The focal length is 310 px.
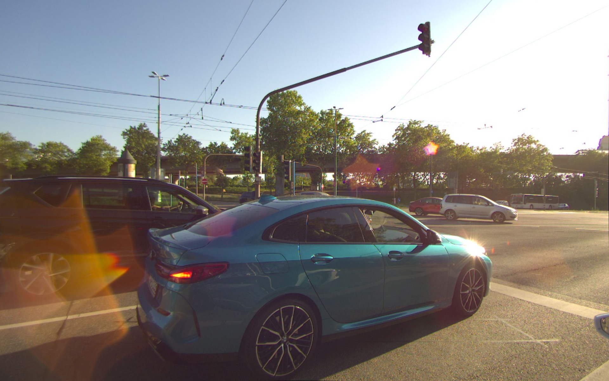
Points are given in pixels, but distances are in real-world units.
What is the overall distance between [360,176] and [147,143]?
162 ft

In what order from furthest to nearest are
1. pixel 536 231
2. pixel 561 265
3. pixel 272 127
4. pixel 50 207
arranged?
pixel 272 127 > pixel 536 231 > pixel 561 265 > pixel 50 207

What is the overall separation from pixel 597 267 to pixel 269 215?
24.6 feet

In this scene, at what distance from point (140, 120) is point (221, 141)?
24.0 meters

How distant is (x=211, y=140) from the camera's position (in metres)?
59.5

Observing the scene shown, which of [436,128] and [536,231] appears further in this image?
[436,128]

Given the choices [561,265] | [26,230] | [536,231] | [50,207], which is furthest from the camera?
[536,231]

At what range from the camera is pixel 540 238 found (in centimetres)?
1070

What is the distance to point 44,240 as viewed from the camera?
4497mm

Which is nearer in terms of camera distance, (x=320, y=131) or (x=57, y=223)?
(x=57, y=223)

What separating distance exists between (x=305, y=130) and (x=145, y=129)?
136 ft

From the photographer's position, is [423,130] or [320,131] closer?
[320,131]

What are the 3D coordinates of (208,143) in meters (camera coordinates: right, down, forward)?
(-18.24, -8.82, 58.10)

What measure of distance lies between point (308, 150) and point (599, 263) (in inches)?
1976

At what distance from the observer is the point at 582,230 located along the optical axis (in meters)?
13.4

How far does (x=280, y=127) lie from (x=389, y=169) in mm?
34574

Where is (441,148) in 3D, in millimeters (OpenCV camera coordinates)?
(28513, -9044, 66156)

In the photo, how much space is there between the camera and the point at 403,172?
68.0 meters

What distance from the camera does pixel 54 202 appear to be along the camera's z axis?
171 inches

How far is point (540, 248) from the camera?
8.86 m

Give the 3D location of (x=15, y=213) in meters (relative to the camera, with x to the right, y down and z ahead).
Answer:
(-3.78, 0.26, 4.05)

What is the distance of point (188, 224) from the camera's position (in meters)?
3.12

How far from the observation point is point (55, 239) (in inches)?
174
